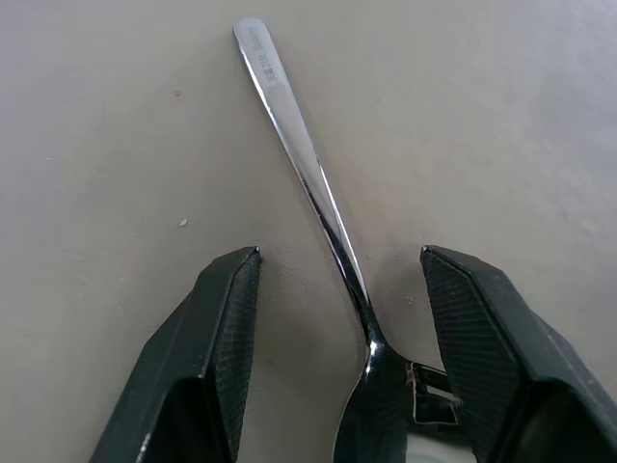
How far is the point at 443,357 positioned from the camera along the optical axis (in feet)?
0.275

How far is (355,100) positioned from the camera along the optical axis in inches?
4.68

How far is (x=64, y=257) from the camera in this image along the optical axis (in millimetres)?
101

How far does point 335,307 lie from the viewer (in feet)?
0.333

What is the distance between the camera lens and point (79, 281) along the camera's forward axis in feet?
0.327

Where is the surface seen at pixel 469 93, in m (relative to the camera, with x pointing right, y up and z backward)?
(0.051, 0.045, -0.123)

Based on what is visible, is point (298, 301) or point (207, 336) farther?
point (298, 301)

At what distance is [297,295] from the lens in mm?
102

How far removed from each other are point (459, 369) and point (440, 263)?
0.024 metres

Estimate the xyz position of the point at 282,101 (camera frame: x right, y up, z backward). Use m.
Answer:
(-0.009, 0.040, -0.116)

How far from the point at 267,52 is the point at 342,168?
0.045 metres

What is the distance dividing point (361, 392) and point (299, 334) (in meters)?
0.021

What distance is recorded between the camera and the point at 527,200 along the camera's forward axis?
11.4cm

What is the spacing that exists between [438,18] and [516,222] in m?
0.074

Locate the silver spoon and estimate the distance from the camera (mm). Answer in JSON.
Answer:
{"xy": [300, 155], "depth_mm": 112}

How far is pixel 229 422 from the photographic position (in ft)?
0.221

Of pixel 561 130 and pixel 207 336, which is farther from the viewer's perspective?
pixel 561 130
